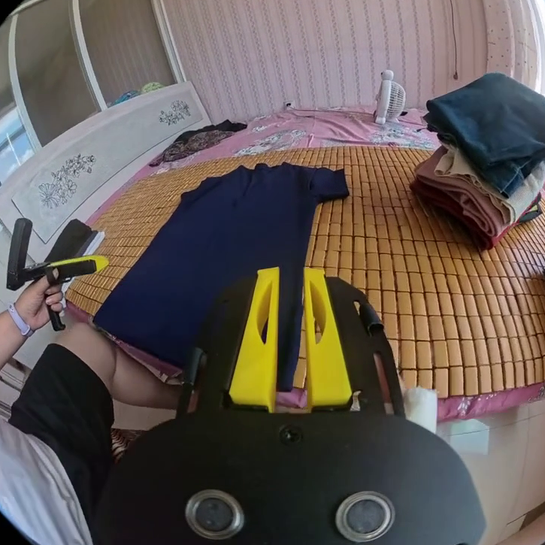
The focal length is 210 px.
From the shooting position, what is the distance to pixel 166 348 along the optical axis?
0.309m

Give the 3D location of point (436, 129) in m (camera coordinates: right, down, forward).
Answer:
(0.310, -0.279, 0.270)

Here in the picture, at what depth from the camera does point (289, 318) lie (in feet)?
0.953

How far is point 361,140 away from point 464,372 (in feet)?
2.651

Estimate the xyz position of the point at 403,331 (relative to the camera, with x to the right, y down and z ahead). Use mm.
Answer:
(171, 78, 237)

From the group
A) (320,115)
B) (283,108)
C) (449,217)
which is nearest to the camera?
(449,217)

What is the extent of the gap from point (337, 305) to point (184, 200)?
2.104 ft

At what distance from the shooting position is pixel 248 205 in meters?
0.509

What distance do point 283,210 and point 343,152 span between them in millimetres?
391

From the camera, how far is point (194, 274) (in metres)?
0.395

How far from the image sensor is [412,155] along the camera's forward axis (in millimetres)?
538

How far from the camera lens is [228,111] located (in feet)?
5.089

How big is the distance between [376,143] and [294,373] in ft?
2.666

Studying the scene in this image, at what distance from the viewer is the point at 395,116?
0.785 meters

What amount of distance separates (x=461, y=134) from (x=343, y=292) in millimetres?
386

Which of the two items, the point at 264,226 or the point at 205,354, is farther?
the point at 264,226

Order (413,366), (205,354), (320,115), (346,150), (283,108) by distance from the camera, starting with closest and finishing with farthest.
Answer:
1. (205,354)
2. (413,366)
3. (346,150)
4. (320,115)
5. (283,108)

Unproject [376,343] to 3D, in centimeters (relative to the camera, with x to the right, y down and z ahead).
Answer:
(3.8, 2.7, 7.0)

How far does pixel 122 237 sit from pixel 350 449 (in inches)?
30.95

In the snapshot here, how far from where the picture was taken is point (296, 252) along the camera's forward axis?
0.368 m

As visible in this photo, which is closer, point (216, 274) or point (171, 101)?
point (216, 274)

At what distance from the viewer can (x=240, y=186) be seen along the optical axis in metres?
0.586

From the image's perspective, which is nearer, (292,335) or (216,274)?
(292,335)
